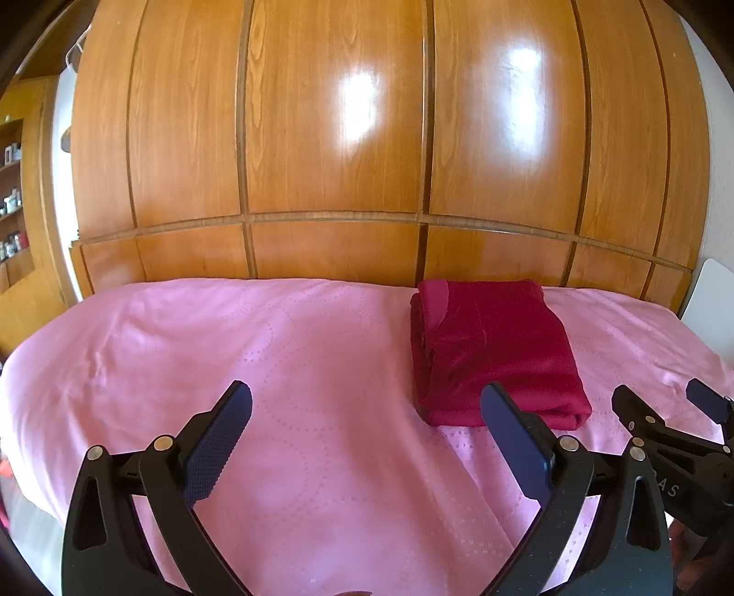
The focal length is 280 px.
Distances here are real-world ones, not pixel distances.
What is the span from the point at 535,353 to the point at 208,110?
754 millimetres

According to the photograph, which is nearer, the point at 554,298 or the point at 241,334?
the point at 241,334

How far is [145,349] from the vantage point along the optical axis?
1.149 ft

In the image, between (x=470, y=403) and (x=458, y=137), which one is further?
(x=458, y=137)

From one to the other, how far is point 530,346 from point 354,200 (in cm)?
42.3

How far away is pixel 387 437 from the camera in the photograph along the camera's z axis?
0.261 meters

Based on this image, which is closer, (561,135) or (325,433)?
(325,433)

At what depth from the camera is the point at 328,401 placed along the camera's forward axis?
303 millimetres

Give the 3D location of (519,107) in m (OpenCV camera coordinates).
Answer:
(0.317, -0.405, 0.419)

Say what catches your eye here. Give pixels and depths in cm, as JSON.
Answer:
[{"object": "pink bed", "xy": [285, 367], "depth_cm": 35.0}]

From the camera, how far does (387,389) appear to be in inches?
12.62

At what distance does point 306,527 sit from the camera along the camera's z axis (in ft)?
0.559

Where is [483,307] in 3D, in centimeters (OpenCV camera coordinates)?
(16.0, 0.6, 36.6)

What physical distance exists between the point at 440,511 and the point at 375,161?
1.836 ft

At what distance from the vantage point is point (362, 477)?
220 millimetres

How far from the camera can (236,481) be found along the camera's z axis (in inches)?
7.87

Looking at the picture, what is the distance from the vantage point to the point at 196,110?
0.449 meters

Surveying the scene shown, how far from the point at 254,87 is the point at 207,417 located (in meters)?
0.637
